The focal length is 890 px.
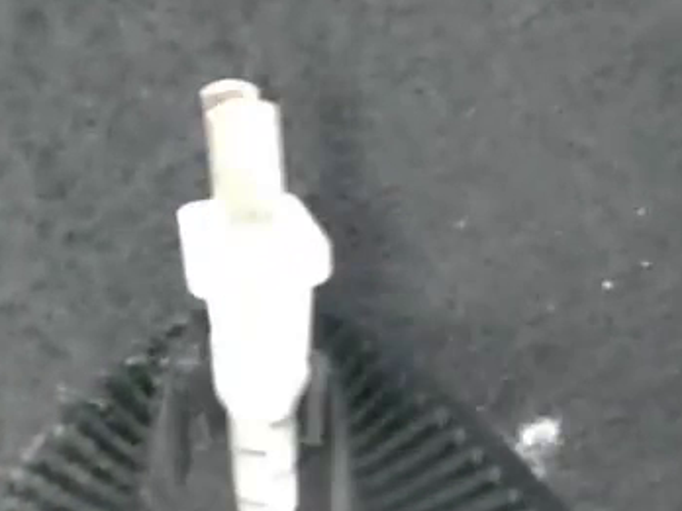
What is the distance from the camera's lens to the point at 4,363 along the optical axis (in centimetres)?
11.8

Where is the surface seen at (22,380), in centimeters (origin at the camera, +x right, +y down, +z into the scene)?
(-4.3, 1.7, 12.0)

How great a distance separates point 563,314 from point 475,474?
36 mm

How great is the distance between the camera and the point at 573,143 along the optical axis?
11.2 cm

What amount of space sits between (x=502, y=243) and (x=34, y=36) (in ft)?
0.208

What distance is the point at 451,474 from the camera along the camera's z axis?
9.6 centimetres

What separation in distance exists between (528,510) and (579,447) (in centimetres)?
4.6

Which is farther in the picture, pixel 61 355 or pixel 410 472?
pixel 61 355

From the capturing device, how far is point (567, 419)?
0.431 ft

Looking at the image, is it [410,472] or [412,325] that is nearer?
[410,472]

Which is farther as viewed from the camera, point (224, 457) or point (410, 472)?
point (224, 457)

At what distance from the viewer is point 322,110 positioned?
0.350 ft

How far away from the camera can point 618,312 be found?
0.124 m

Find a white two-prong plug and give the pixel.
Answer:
(253, 251)

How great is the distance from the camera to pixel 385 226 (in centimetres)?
11.5

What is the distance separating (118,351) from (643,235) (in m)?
0.071

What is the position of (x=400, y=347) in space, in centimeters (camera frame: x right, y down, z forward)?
(0.8, 1.3, 12.3)

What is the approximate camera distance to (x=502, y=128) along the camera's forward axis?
4.33 inches
